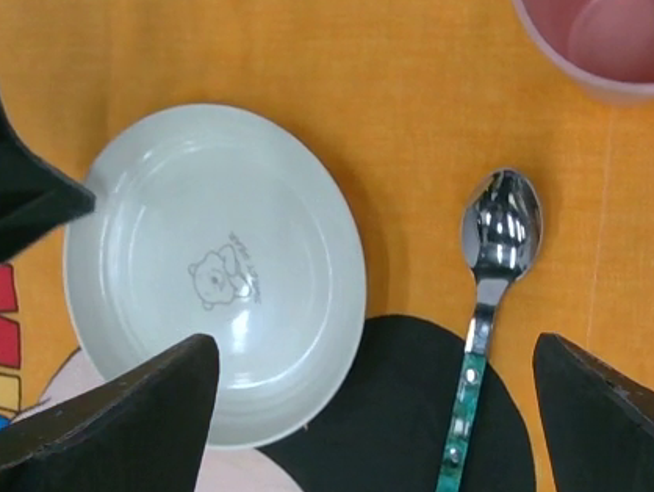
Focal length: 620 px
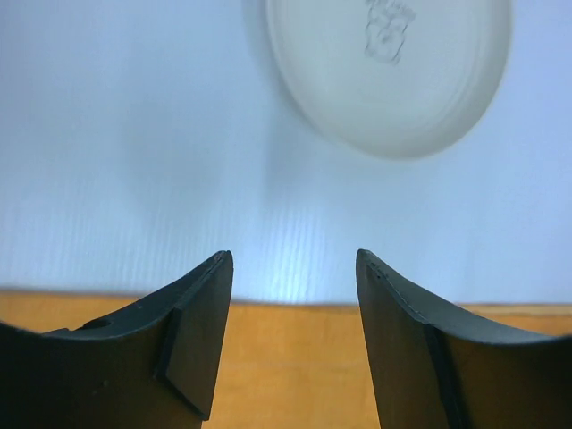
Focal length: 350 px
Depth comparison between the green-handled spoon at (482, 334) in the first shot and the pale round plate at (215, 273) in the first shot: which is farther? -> The pale round plate.
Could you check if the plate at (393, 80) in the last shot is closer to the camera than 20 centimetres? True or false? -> False.
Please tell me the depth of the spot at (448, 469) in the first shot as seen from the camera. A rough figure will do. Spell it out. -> Thirty-three centimetres.
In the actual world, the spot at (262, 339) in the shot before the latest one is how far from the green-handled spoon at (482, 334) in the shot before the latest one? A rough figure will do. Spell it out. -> Thirteen centimetres.
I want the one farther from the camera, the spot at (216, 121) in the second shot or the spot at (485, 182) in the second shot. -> The spot at (485, 182) in the second shot.
